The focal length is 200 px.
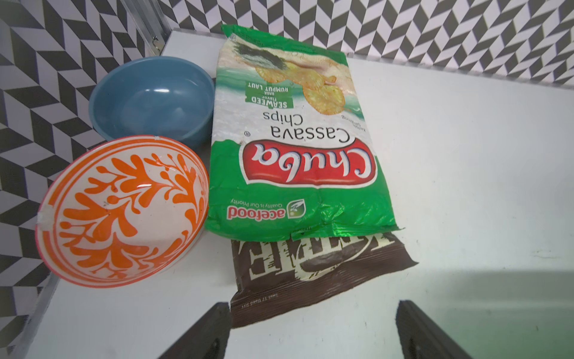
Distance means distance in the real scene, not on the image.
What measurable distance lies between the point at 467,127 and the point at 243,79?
34.2 cm

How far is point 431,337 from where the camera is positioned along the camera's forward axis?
0.071 meters

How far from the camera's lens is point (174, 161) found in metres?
0.206

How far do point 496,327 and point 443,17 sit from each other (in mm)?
401

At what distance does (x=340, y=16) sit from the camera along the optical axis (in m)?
0.318

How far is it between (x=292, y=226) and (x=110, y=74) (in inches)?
11.05

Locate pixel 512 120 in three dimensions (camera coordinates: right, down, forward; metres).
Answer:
(0.350, -0.112, 0.336)

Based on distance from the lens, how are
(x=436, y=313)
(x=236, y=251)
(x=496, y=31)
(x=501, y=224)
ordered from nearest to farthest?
(x=236, y=251)
(x=436, y=313)
(x=501, y=224)
(x=496, y=31)

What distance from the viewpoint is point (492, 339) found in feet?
0.675

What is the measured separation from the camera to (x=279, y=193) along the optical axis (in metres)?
0.187

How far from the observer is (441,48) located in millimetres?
346

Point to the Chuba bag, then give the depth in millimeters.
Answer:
(294, 173), 200 millimeters

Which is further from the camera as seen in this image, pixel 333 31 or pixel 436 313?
pixel 333 31

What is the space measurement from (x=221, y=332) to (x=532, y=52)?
566 mm

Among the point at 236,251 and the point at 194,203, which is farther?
the point at 194,203

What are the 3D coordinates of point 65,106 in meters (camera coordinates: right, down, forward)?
(-0.296, -0.098, 0.251)

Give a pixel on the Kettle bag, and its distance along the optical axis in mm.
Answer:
(311, 270), 187 mm

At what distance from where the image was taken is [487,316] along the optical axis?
0.213 meters

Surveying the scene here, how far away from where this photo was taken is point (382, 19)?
31.9 centimetres
